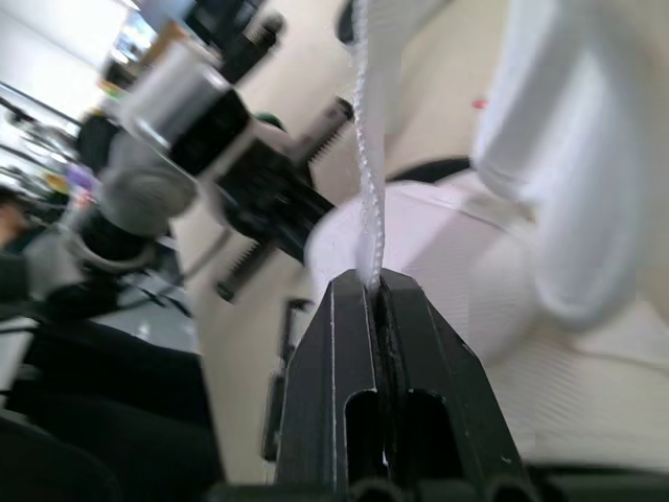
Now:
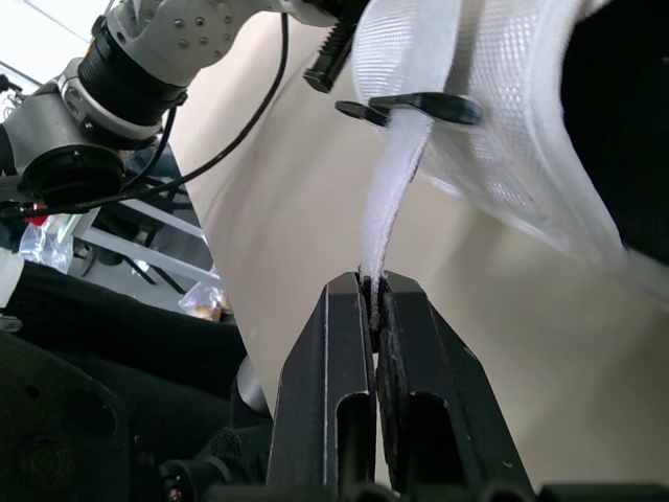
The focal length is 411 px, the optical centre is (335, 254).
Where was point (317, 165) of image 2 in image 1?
[269, 301]
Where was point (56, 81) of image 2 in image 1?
[62, 222]
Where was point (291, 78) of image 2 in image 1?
hidden
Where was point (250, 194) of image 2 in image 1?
[222, 306]
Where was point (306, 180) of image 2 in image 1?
[261, 312]
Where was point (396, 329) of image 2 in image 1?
on the gripper
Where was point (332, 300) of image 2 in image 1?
on the gripper
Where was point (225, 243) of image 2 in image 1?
[200, 348]
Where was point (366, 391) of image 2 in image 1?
on the gripper
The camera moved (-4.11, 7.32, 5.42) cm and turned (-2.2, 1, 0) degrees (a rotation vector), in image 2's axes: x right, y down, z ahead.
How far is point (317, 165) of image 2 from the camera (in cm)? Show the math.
Match in image 1: (269, 301)
Lens distortion: small
Corrected for the turn = (269, 301) rotated by (2.2, -1, 0) degrees = (262, 285)
Disparity in y = 285 - 165 = 120 px
Pixels from centre = 285 - 254 = 31 px
Depth = (focal length * move down - pixels from centre * move ahead) / disparity = (411 * 7.32 - 31 * 5.42) / 120 = (3008.52 - 168.02) / 120 = 2840.5 / 120 = 23.7 cm
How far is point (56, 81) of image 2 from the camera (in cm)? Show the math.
Match in image 1: (62, 222)
Lens distortion: small
Corrected for the turn = (62, 222) rotated by (2.2, -1, 0) degrees = (50, 206)
Disparity in y = 206 - 81 = 125 px
Pixels from centre = 206 - 254 = -48 px
Depth = (focal length * move down - pixels from centre * move ahead) / disparity = (411 * 7.32 - (-48) * 5.42) / 125 = (3008.52 - (-260.16)) / 125 = 3268.68 / 125 = 26.1 cm
